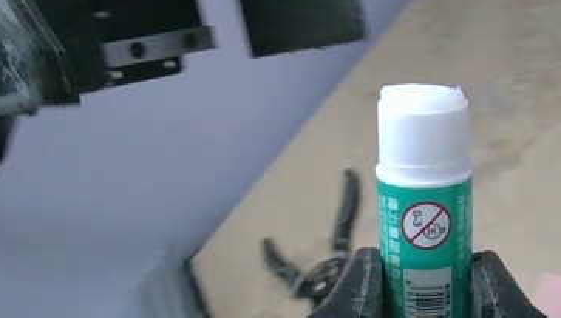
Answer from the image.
### From the viewpoint of this shot, is point <334, 71> under 2 meters away?
Yes

### Guess how far point <363, 99> is from the lens. Reply in plain English.
The camera is separated from point <363, 99> by 0.746 meters.

### distance from camera to point <275, 122>? Reply in plain English.
In camera coordinates, point <275, 122> has a depth of 0.845 meters.

### How far from the camera would you say point <317, 274> is? Reply in plain English.
The estimated depth of point <317, 274> from the camera is 0.636 meters.

### Need depth of point <360, 81> from the camera. Reply in plain English.
Measured from the camera, point <360, 81> is 0.767 meters away.

